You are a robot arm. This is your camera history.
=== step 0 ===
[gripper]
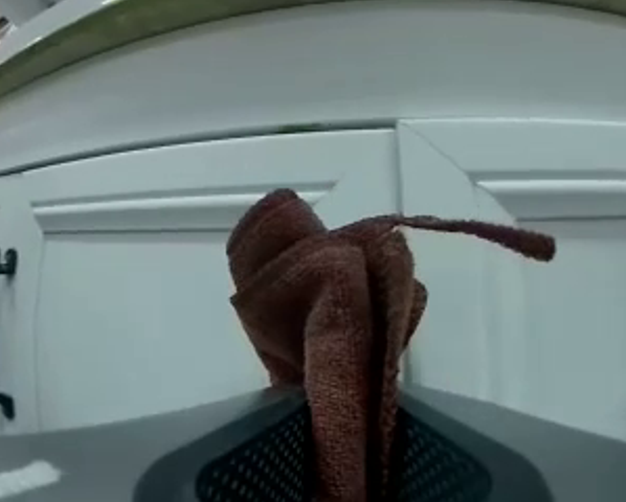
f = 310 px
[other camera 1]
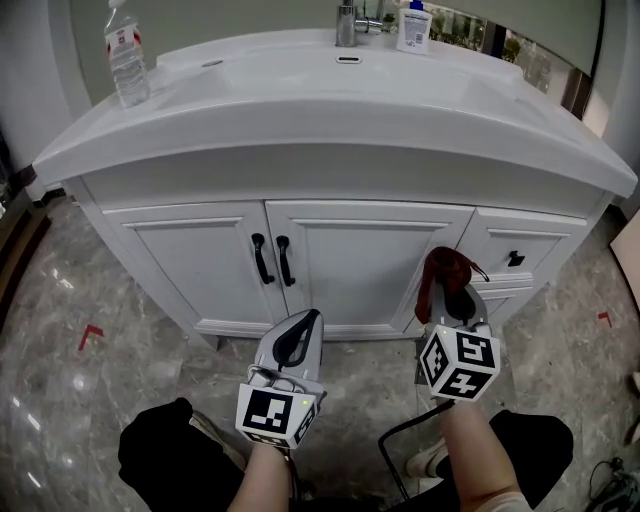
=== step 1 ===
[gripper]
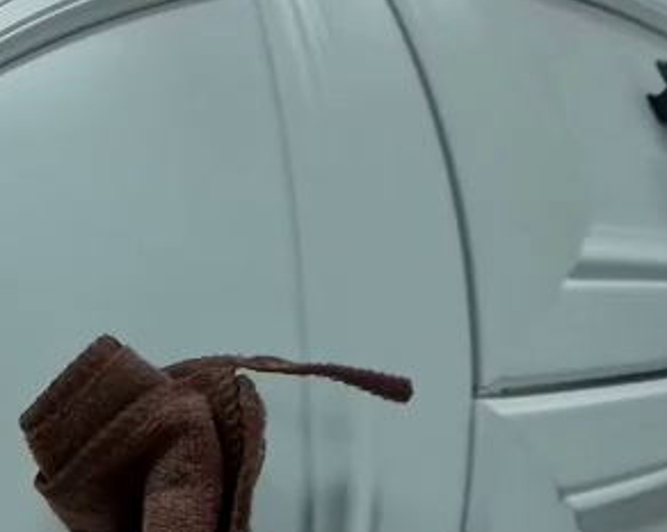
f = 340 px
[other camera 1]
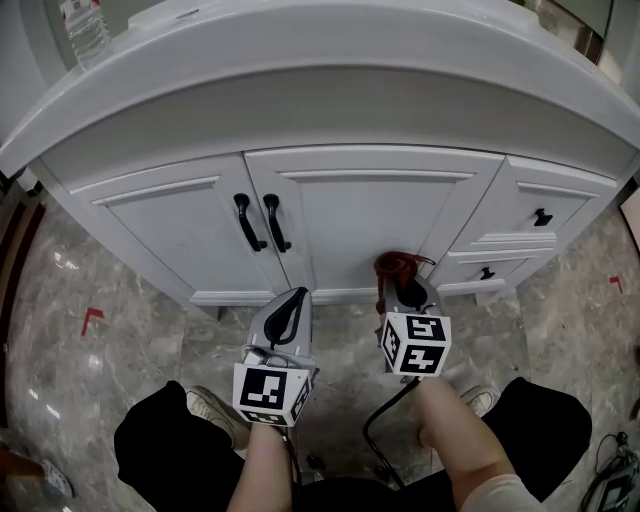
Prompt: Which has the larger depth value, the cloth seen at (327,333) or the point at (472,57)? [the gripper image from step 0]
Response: The point at (472,57) is the farther one.

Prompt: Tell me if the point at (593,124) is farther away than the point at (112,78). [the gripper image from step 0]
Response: no

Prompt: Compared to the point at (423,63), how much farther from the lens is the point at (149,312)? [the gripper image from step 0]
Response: Around 22 mm, I think.

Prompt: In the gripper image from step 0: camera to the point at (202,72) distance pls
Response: Depth: 177 mm.

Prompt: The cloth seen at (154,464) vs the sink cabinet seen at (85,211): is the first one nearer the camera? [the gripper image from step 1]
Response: yes

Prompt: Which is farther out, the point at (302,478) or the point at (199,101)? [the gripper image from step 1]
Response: The point at (199,101).

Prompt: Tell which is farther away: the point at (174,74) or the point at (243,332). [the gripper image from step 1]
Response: The point at (174,74) is more distant.

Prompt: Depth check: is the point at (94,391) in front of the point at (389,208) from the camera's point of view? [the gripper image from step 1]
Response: yes

